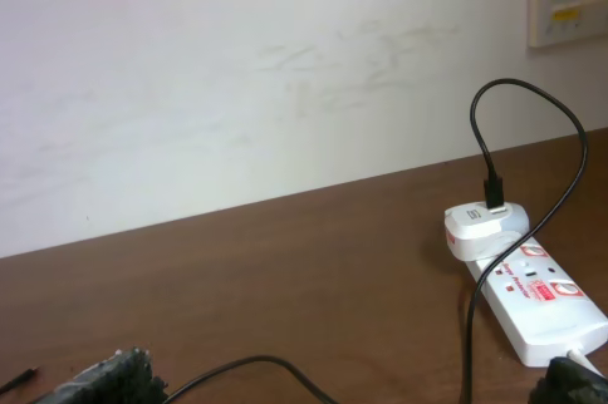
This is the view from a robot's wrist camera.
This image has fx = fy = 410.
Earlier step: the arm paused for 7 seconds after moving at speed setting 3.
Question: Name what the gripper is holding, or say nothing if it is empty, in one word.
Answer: Nothing

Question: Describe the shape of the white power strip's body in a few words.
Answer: Long and rectangular

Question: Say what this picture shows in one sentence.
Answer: A white power strip with a plug-in USB adapter and a black cable sits on a brown surface against a pale, scuffed wall.

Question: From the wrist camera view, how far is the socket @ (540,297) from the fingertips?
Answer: The socket @ (540,297) is 25.6 cm away.

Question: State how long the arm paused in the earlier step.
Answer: The arm paused for 7 seconds.

